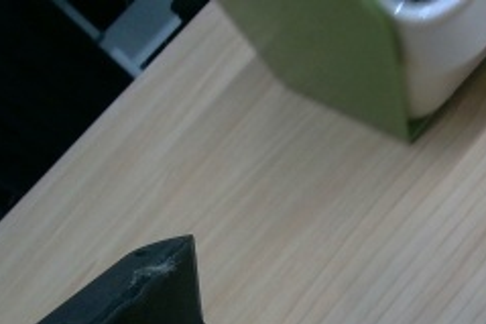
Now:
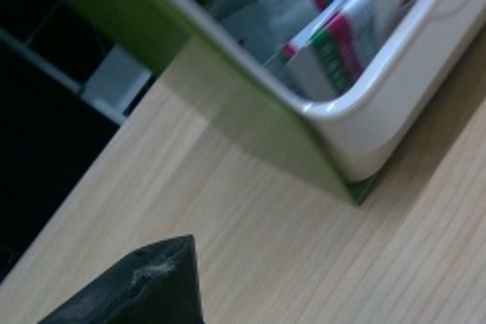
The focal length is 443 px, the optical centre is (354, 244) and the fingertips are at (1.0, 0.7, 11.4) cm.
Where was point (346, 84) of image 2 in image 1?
out of view
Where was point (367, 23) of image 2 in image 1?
out of view
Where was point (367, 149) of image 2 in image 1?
[443, 68]
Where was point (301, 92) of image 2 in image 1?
out of view
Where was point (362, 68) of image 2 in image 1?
out of view
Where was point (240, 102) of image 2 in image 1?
[311, 14]
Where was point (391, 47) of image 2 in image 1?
out of view
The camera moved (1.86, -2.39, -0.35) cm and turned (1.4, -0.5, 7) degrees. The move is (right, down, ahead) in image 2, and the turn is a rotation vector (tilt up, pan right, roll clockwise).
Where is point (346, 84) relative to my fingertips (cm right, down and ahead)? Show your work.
Match in image 1: out of view, so can't triangulate
Estimated depth ≈ 14.0 cm
Right of the camera = (x - centre x) * depth / focal length = (346 - 354) * 14.0 / 443 = -0.3 cm
Down from the camera = (y - centre y) * depth / focal length = (84 - 244) * 14.0 / 443 = -5.1 cm
From the fingertips = (right, down, depth) - fingertips = (-0.3, -5.1, 14.0) - (1.0, 0.7, 11.4) = (-1.3, -5.8, 2.6) cm
If I closed now, would that point be between the fingertips? no
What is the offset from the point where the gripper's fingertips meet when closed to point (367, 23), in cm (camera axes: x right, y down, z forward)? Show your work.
Match in image 1: out of view, so can't triangulate
Estimated depth ≈ 13.2 cm
Right of the camera = (x - centre x) * depth / focal length = (367 - 354) * 13.2 / 443 = 0.4 cm
Down from the camera = (y - centre y) * depth / focal length = (23 - 244) * 13.2 / 443 = -6.6 cm
From the fingertips = (right, down, depth) - fingertips = (0.4, -6.6, 13.2) - (1.0, 0.7, 11.4) = (-0.6, -7.3, 1.8) cm
If I closed now, would that point be between the fingertips? no
